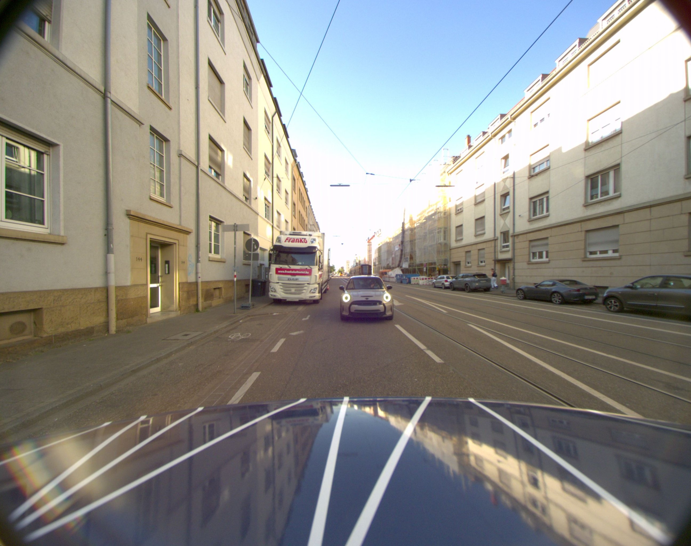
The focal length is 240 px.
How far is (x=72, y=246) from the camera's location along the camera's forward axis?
4846 millimetres

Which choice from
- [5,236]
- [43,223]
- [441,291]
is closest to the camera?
[5,236]

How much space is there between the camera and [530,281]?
1840 centimetres

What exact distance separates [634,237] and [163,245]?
66.9 ft

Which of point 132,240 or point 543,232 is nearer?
point 132,240

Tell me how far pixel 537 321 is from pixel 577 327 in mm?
1065

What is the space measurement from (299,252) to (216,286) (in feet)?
12.8

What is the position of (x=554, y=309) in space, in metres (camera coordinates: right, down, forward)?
(9.50, 1.57, 11.12)

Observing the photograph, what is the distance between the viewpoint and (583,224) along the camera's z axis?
14444 mm

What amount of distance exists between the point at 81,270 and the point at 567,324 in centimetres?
1283

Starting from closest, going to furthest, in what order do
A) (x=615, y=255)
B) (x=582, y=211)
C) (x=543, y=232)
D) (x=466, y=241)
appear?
(x=615, y=255) → (x=582, y=211) → (x=543, y=232) → (x=466, y=241)

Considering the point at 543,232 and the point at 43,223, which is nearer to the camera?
the point at 43,223

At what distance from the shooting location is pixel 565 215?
15.6 metres

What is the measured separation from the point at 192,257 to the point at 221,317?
2.45 m

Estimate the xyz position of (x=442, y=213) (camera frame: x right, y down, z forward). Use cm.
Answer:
(1219, -795, 3092)

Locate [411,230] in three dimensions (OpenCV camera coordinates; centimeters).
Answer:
(1121, -773, 4190)

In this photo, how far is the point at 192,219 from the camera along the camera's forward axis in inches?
350

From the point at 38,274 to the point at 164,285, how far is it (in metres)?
3.52

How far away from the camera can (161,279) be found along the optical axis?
781 centimetres

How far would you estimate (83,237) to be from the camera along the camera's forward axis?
16.6ft

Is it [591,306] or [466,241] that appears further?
[466,241]

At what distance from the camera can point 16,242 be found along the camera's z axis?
3.95 meters

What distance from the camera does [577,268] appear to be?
48.7ft
